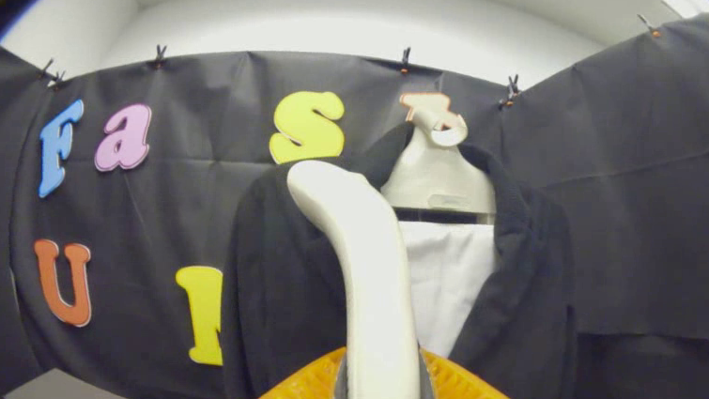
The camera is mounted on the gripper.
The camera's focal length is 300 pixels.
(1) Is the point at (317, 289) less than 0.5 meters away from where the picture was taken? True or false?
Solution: true
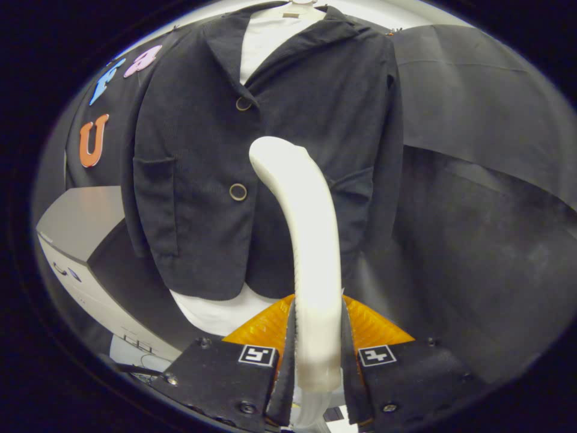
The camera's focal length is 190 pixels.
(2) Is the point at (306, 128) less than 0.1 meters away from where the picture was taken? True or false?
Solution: false
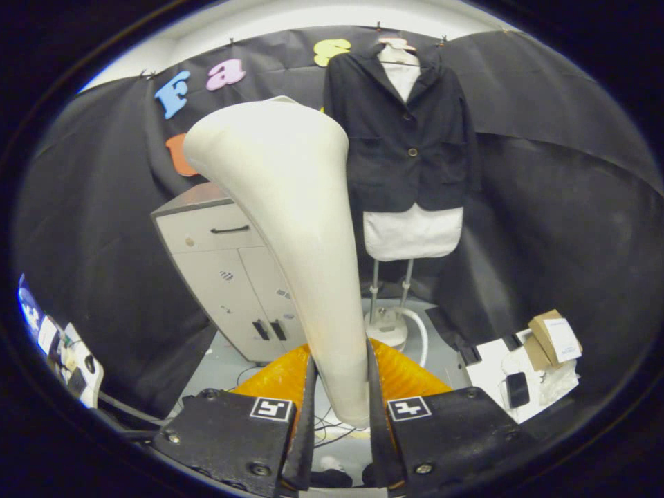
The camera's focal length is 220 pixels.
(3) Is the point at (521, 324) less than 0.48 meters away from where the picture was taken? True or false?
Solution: false
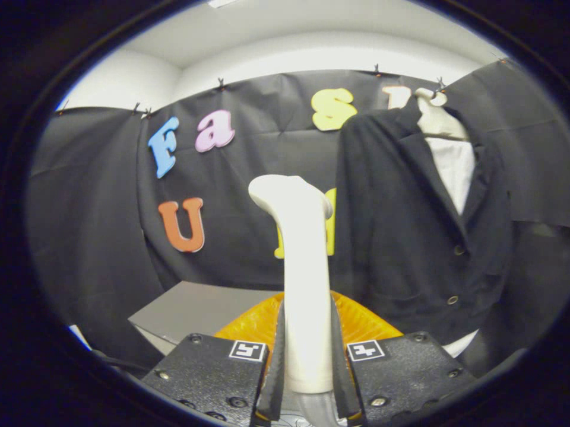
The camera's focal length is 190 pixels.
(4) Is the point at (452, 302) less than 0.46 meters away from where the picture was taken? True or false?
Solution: true
